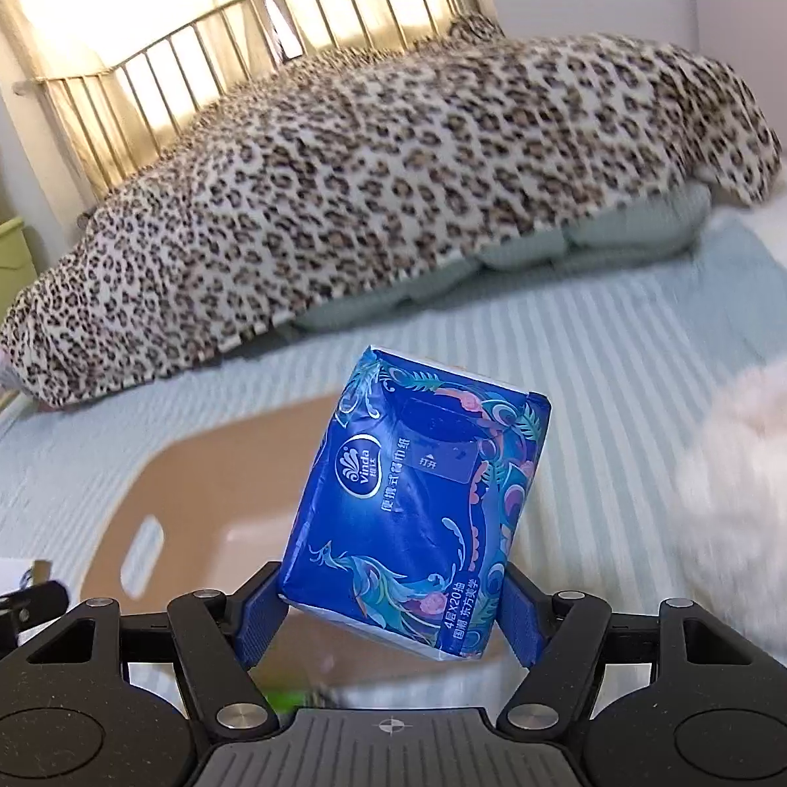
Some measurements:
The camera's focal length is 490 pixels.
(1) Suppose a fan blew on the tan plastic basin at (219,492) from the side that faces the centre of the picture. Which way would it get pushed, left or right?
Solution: left
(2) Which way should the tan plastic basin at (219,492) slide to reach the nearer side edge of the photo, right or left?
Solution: left
